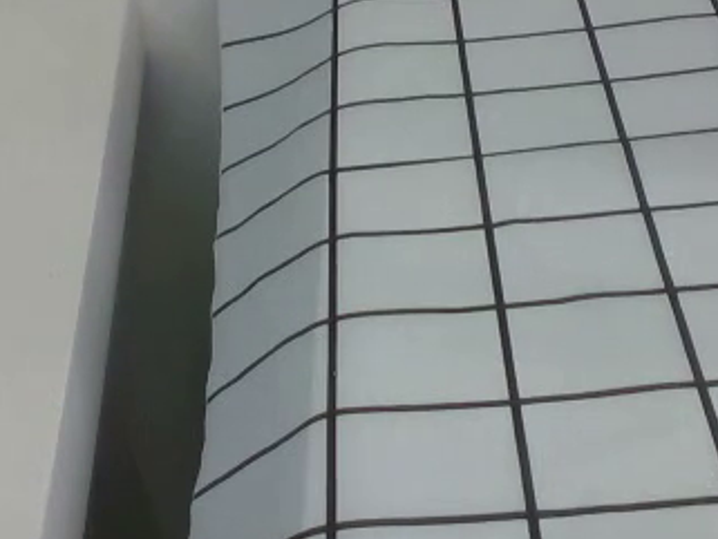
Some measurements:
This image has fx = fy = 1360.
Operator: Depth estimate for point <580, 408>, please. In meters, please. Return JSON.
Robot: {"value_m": 0.333}
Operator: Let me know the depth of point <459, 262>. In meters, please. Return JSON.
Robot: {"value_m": 0.381}
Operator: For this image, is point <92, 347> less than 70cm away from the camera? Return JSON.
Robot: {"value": true}
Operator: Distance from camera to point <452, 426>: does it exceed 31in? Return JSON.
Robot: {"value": false}
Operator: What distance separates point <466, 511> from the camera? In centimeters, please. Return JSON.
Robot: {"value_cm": 31.0}
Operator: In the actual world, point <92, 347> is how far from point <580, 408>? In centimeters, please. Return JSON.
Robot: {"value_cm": 13.8}
